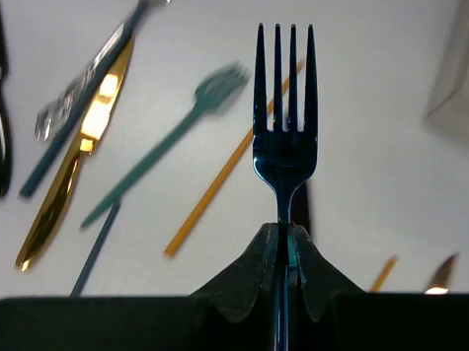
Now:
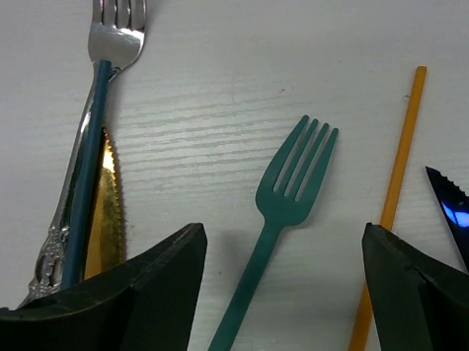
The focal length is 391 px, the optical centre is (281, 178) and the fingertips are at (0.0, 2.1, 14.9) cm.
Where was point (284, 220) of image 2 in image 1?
[206, 105]
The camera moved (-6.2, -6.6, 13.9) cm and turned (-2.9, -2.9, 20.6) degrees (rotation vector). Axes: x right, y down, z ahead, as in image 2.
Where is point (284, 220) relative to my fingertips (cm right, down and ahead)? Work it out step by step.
Match in image 1: (206, 105)
Lens distortion: small
With the camera's turn undone = (206, 105) rotated by (2.9, 2.9, -20.6) degrees = (201, 113)
Parallax in y = 113 - 220 = -107 px
Pixels from centre = 113 - 178 = -65 px
Depth = (focal length * move down - pixels from centre * move ahead) / parallax = (391 * (-6.6) - (-65) * 13.9) / (-107) = (-2580.6 - (-903.5)) / (-107) = -1677.1 / (-107) = 15.7 cm
Right of the camera = (x - centre x) * depth / focal length = (284 - 281) * 15.7 / 391 = 0.1 cm
Down from the camera = (y - centre y) * depth / focal length = (220 - 178) * 15.7 / 391 = 1.7 cm
Offset = (right, down, depth) - fingertips = (0.1, 1.7, 15.7) - (0.0, 2.1, 14.9) = (0.1, -0.4, 0.8) cm
Would the fingertips close on that exact spot? maybe
